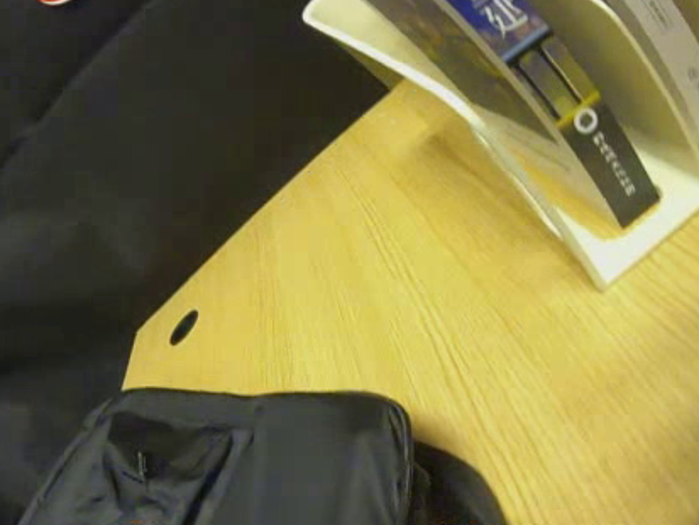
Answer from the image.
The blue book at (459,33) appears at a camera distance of 23.9 cm.
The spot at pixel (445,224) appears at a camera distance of 40.5 cm.
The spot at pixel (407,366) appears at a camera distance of 33.0 cm.
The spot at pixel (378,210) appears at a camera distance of 49.5 cm.
